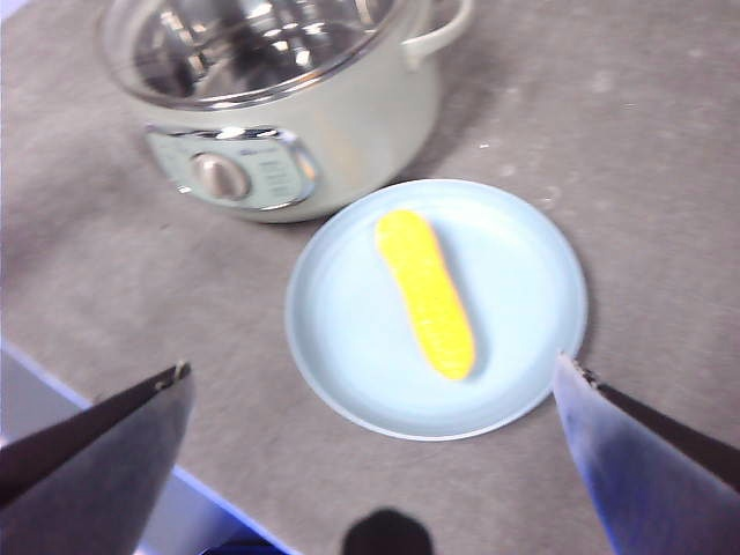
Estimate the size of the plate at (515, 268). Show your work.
Actual size ≈ 20.1 cm
Edges: (286, 309), (586, 309)
Size in the image = 586 - 286 = 300 px
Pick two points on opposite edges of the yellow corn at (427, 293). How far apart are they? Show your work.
Actual size ≈ 3.5 cm
Edges: (406, 303), (453, 283)
Size in the image = √((453 - 406)² + (303 - 283)²) = 51 px
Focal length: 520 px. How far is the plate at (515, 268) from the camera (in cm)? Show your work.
Depth = focal length × actual size / size in the image = 520 × 20.1 / 300 = 34.8 cm
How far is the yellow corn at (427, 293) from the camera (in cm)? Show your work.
Depth = focal length × actual size / size in the image = 520 × 3.5 / 51 = 35.7 cm
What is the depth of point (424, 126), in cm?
40.7
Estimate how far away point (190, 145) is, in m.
0.353
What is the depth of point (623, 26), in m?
0.496
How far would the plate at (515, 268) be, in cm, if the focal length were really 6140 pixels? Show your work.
Depth = focal length × actual size / size in the image = 6140 × 20.1 / 300 = 411.4 cm
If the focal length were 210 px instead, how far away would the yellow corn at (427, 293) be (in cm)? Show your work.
Depth = focal length × actual size / size in the image = 210 × 3.5 / 51 = 14.4 cm
